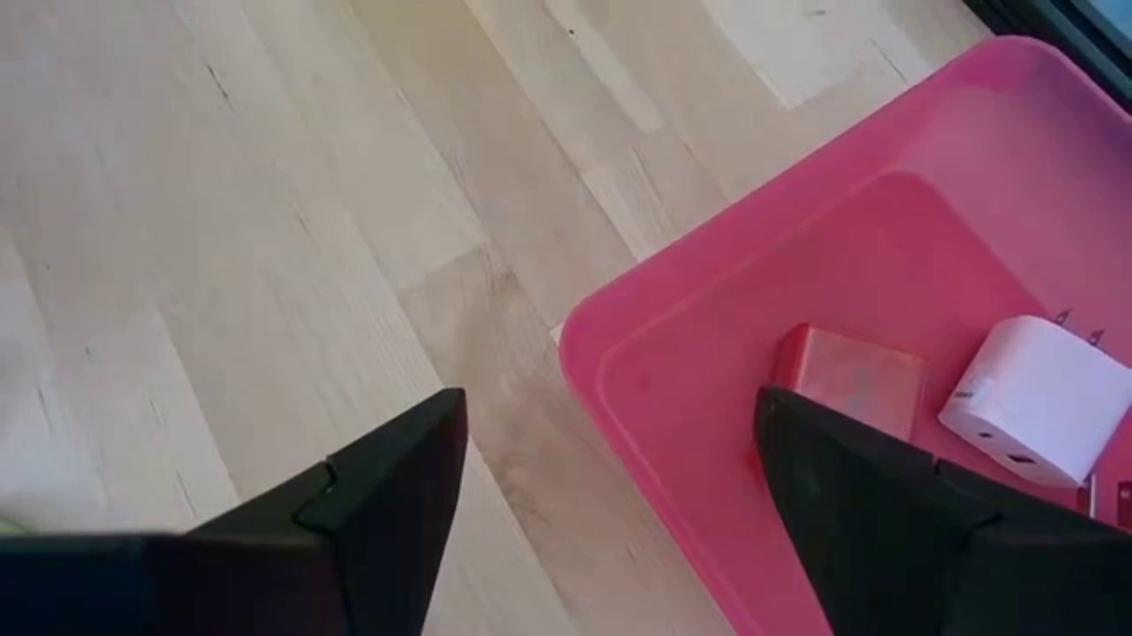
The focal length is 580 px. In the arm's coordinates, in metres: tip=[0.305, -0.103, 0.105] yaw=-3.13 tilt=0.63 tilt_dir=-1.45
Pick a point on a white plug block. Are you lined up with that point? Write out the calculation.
White plug block: pixel (1039, 403)
Where the gripper would land if it went straight down: (615, 444)
Gap right in the picture: about 0.141 m
Gap up in the picture: about 0.010 m
Picture right, in the arm's axes = (cos(yaw), sin(yaw)) = (cos(-3.13), sin(-3.13)) = (-1.000, -0.012)
Picture up, in the arm's axes = (-sin(yaw), cos(yaw)) = (0.012, -1.000)
Move = gap right * picture right + gap up * picture up = 0.141 * (-1.000, -0.012) + 0.010 * (0.012, -1.000) = (-0.141, -0.012) m
Target = tip + move = (0.305, -0.103) + (-0.141, -0.012) = (0.164, -0.115) m
Distance to move = sqrt((-0.141)^2 + (-0.012)^2) = 0.142 m
Lined up (within 0.02 m)? 0.142 >= 0.02, so no
